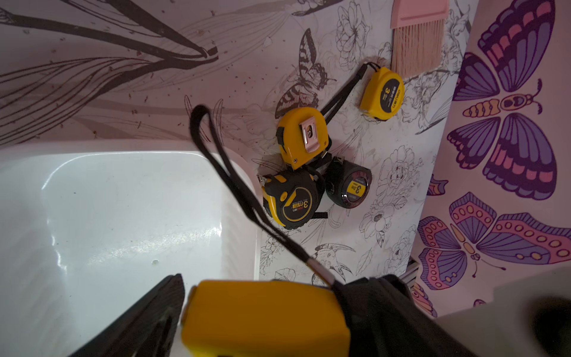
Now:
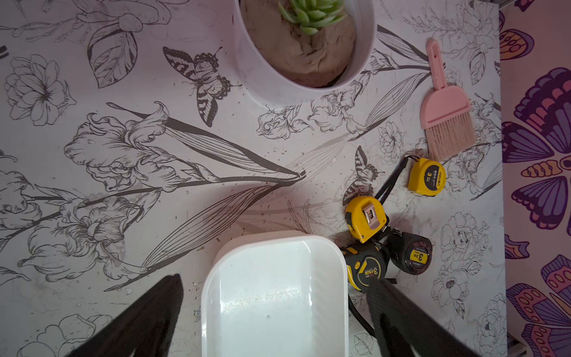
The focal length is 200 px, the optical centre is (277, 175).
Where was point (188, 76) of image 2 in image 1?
out of view
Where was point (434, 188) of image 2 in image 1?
[389, 110]
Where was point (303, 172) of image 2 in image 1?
[214, 50]
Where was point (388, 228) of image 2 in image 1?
[329, 154]
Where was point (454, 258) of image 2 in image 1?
[387, 193]
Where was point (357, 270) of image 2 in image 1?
[282, 203]
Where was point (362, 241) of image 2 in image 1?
[294, 167]
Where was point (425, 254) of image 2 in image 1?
[363, 186]
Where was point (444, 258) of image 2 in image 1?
[378, 192]
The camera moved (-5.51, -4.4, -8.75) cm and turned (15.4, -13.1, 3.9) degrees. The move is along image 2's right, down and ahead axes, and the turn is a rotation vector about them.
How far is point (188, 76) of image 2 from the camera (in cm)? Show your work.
Match in image 1: out of view, so can't triangulate
Depth by eye ~ 24.2 cm
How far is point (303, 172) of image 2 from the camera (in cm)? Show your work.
Match in image 1: (214, 50)
Lens distortion: small, but non-square pixels can throw off triangulation
Depth by eye ~ 28.8 cm
